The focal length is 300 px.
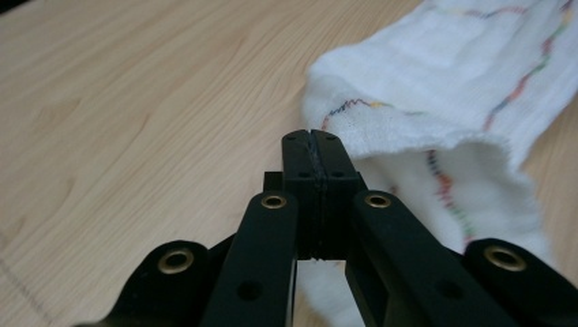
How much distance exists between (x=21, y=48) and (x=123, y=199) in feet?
0.707

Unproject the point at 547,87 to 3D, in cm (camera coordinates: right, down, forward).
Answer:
(16.7, -4.9, 19.0)

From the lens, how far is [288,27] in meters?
0.272

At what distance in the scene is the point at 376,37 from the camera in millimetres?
246

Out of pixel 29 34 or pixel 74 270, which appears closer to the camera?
pixel 74 270

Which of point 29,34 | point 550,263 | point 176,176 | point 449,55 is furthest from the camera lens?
point 29,34

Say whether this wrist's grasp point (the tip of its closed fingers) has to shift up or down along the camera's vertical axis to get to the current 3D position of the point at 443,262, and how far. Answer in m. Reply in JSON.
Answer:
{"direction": "down", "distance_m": 0.017}

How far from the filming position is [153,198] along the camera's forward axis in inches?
7.15

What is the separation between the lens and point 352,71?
0.209 meters

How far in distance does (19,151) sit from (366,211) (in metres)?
0.247

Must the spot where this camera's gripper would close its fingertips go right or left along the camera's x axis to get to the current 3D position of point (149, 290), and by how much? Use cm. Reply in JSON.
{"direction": "left", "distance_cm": 3.5}

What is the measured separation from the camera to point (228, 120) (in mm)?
213

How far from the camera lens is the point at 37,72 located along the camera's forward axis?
25.3 cm

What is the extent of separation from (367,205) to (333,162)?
2.3 cm

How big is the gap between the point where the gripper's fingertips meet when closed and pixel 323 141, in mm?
15

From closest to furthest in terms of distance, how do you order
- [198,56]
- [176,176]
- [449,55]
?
[176,176], [449,55], [198,56]

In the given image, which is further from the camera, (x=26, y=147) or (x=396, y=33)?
(x=396, y=33)

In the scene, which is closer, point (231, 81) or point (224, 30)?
point (231, 81)

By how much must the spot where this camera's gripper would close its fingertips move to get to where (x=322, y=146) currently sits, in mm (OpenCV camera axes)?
(3, -9, 2)

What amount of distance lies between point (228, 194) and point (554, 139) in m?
0.213

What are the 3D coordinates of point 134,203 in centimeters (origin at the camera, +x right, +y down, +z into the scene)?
(-9.5, 2.4, 18.0)

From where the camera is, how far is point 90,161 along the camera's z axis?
7.84 inches

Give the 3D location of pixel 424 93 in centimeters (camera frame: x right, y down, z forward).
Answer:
(9.5, -4.9, 20.6)

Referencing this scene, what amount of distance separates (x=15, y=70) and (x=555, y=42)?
423 millimetres

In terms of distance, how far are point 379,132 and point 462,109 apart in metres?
0.087

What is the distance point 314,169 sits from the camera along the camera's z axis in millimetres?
94

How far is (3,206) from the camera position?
18.3 centimetres
